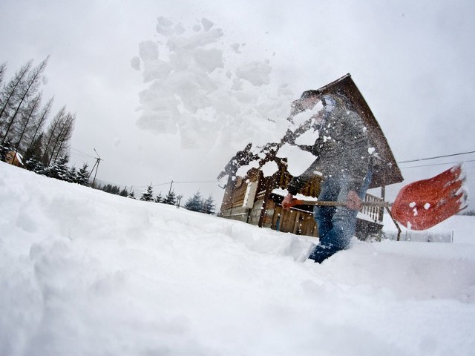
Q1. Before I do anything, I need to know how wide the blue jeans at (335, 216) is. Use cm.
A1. 34.8

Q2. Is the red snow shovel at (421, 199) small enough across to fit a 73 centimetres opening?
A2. yes

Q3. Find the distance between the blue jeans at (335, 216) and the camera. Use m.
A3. 2.125

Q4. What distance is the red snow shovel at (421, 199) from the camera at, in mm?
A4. 1970

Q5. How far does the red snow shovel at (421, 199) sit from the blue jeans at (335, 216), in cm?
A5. 61.5

